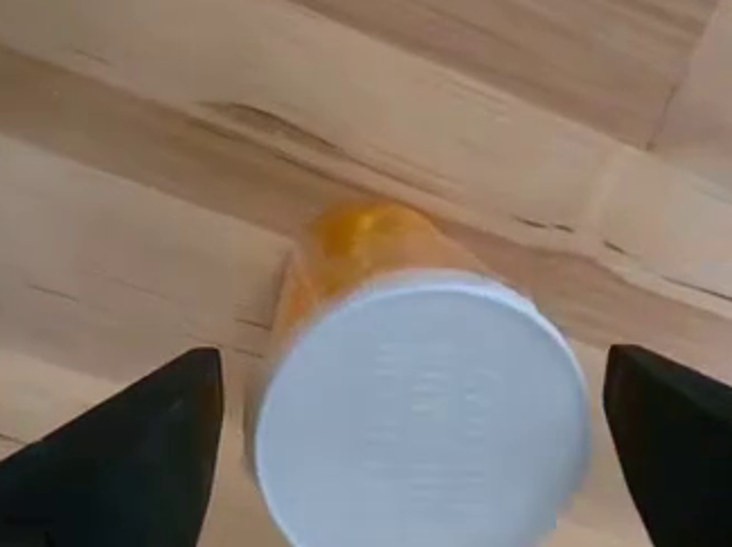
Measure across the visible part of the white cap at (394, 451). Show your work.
Real size ~ 4.3 cm
Opposite edges: (277, 524), (567, 346)
Size in the image = sqrt((567 - 277)**2 + (524 - 346)**2) = 340 px
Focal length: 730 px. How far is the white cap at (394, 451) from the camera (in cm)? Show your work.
Distance from the camera = focal length * real size / size in the image = 730 * 4.3 / 340 = 9.2 cm
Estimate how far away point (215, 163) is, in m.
0.149
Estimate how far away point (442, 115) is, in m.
0.151
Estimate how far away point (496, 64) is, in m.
0.149
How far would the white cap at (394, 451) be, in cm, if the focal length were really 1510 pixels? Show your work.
Distance from the camera = focal length * real size / size in the image = 1510 * 4.3 / 340 = 19.1 cm
